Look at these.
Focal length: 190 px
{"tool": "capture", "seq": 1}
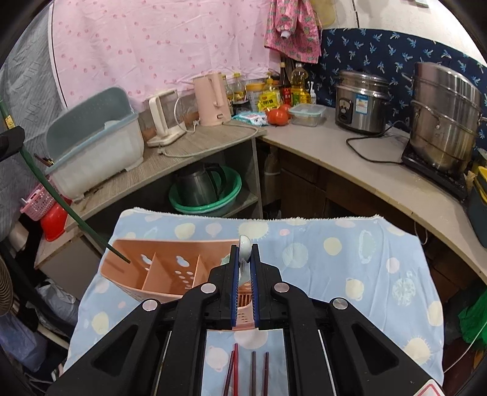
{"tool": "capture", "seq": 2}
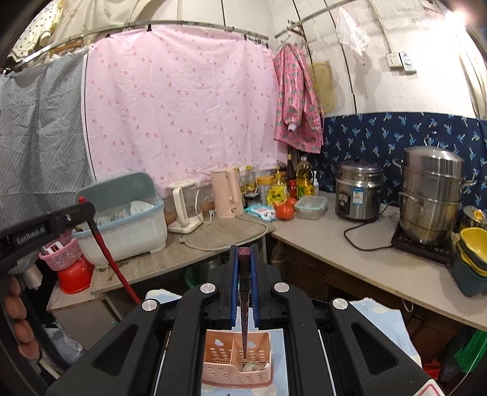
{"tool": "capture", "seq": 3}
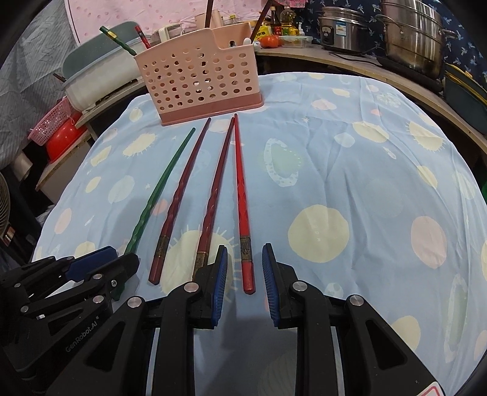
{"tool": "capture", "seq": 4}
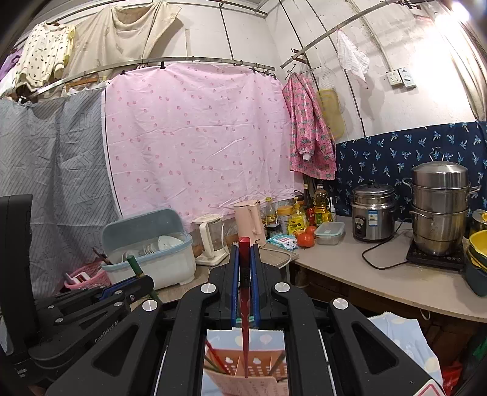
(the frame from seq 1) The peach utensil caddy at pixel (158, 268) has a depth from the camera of 21.6 centimetres.
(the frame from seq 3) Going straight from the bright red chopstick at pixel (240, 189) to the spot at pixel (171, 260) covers 8.2 centimetres.
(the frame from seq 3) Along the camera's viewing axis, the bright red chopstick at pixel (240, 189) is 16.3 centimetres out.
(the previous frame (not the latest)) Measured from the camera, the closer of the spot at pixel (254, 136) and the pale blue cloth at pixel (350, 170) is the pale blue cloth at pixel (350, 170).
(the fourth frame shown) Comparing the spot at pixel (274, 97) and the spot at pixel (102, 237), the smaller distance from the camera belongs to the spot at pixel (102, 237).
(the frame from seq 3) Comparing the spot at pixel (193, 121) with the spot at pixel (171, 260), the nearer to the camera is the spot at pixel (171, 260).
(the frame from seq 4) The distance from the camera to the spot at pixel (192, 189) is 95.4 centimetres.
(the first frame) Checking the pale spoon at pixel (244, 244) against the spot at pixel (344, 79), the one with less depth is the pale spoon at pixel (244, 244).
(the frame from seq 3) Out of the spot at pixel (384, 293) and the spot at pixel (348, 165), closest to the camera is the spot at pixel (384, 293).
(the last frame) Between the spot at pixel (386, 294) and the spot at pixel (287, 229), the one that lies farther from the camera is the spot at pixel (287, 229).
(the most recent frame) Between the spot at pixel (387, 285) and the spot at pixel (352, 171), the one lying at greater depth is the spot at pixel (352, 171).
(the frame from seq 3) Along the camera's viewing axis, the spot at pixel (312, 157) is 17.6 centimetres out.
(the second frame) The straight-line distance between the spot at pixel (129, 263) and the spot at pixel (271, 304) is 72.7 centimetres.
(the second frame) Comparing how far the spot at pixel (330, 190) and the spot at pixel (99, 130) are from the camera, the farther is the spot at pixel (330, 190).
